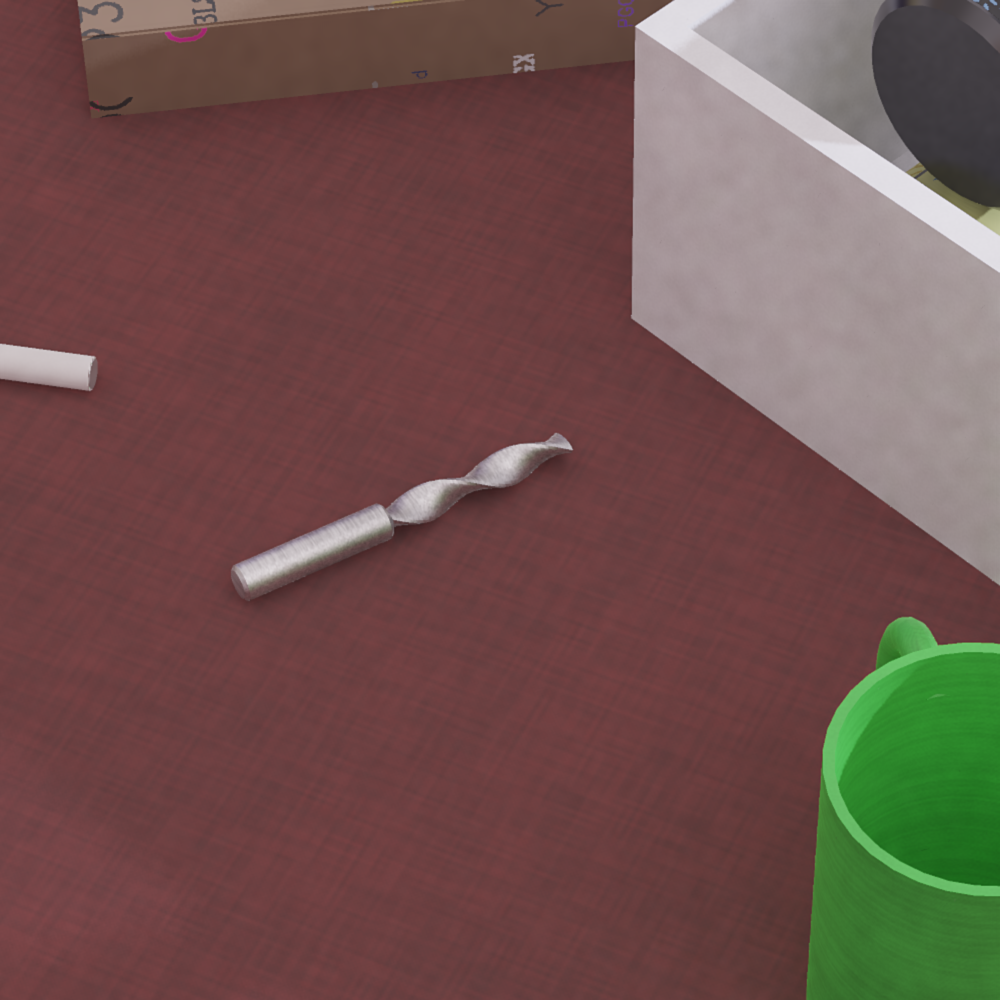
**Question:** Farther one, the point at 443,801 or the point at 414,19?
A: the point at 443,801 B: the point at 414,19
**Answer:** B

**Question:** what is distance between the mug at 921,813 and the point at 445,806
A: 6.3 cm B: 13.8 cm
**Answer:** B

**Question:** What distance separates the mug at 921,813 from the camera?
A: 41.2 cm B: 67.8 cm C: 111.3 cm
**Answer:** C

